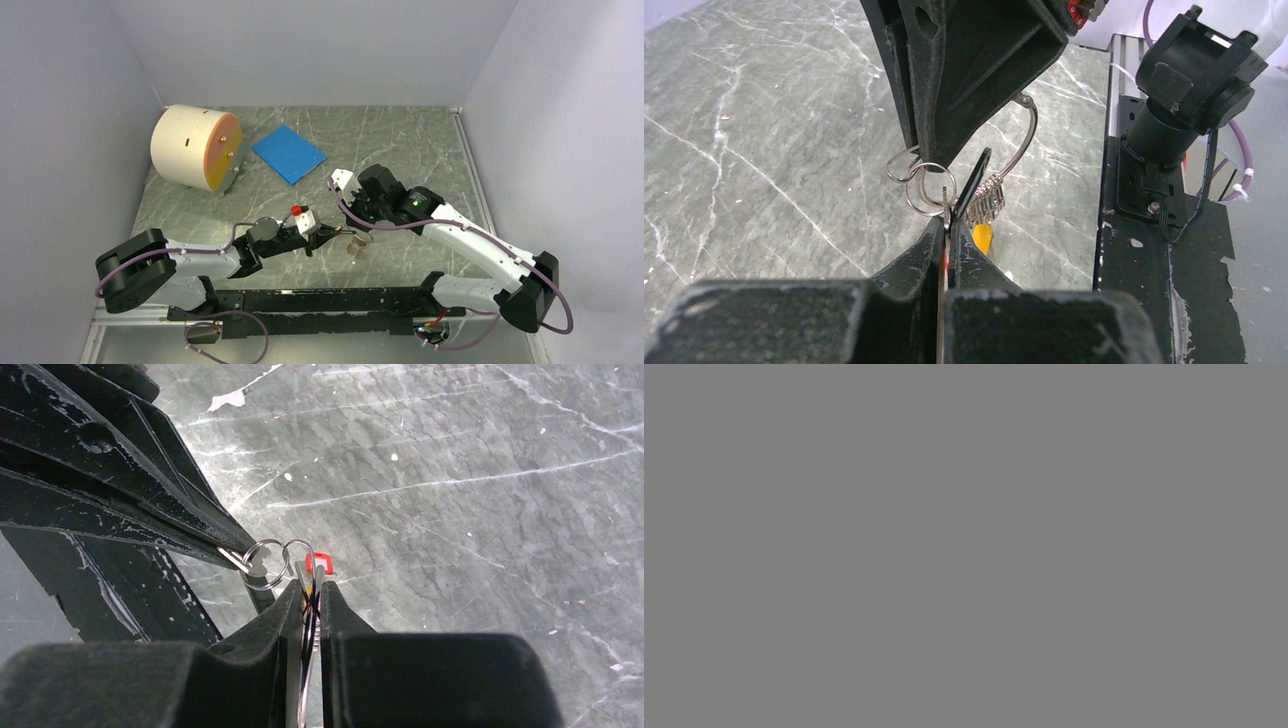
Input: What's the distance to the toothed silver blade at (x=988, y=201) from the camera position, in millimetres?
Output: About 214mm.
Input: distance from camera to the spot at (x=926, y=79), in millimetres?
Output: About 107mm.
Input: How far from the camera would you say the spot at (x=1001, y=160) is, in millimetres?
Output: About 371mm.
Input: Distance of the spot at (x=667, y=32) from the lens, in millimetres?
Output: About 510mm.
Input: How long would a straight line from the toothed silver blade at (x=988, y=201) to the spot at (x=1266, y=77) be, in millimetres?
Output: About 562mm.
